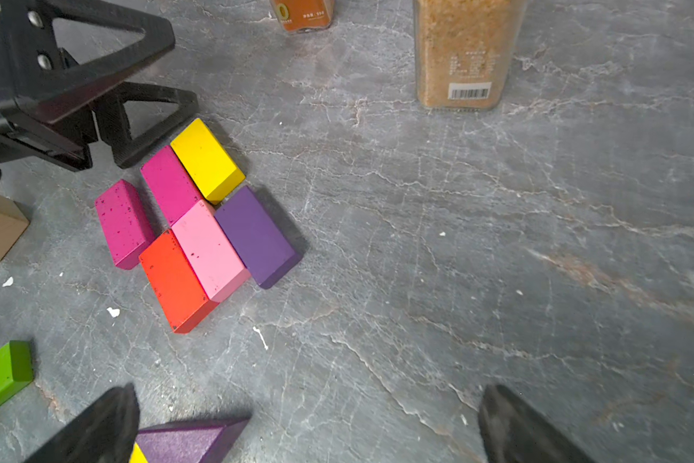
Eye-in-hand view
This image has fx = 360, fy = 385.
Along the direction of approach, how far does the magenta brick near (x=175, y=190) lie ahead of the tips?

172 mm

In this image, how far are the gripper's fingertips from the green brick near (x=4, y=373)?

268 mm

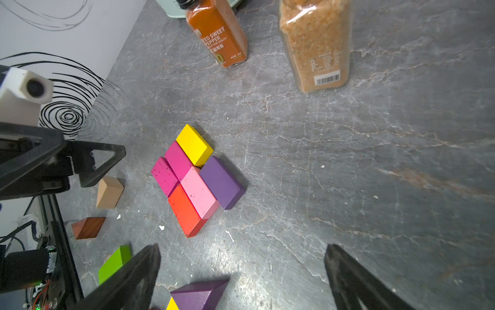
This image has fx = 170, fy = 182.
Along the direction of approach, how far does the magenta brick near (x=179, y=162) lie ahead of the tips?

154 mm

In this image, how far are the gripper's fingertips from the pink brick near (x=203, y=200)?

124 mm

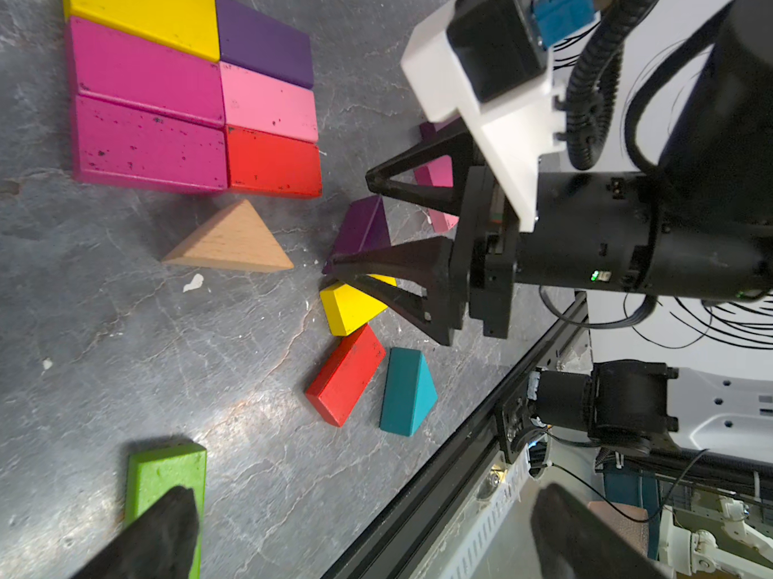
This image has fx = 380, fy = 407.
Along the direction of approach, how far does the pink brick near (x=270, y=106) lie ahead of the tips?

166 mm

